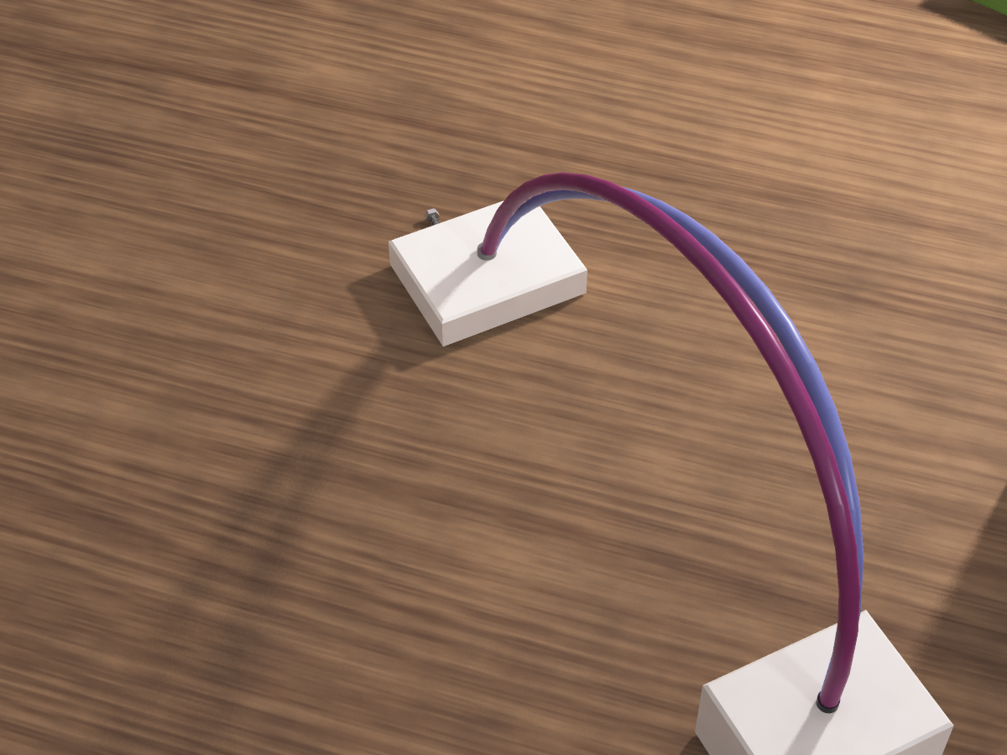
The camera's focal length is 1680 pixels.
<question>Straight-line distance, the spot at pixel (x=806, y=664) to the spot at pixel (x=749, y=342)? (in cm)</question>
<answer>29.2</answer>
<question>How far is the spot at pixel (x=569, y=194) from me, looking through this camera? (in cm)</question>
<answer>103.6</answer>
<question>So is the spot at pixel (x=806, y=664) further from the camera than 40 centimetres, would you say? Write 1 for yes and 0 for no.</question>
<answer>1</answer>
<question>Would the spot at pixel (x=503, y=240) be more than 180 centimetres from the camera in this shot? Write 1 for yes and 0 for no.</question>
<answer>0</answer>
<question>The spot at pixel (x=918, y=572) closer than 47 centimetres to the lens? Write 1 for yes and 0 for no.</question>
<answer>0</answer>
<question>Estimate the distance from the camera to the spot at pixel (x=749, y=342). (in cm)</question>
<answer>115.1</answer>
